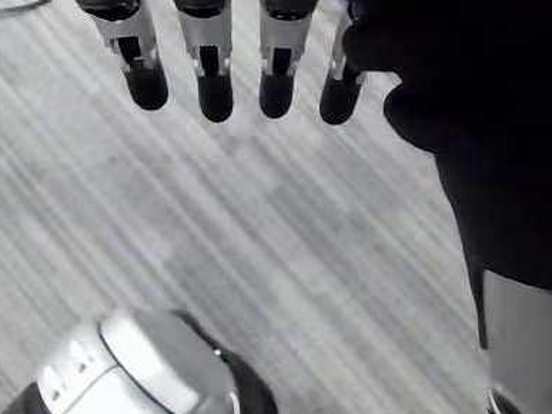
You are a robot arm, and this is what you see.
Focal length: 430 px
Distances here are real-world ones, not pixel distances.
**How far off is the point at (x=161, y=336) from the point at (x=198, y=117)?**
0.428 m

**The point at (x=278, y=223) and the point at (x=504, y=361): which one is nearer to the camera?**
the point at (x=504, y=361)

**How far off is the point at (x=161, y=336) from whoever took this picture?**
0.273 m

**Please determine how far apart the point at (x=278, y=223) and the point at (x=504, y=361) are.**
0.515 m

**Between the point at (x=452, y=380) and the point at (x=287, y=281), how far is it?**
0.264 m

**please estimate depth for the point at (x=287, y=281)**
0.596 m

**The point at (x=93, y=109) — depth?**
0.597 m

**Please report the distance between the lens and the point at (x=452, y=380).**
0.612 m

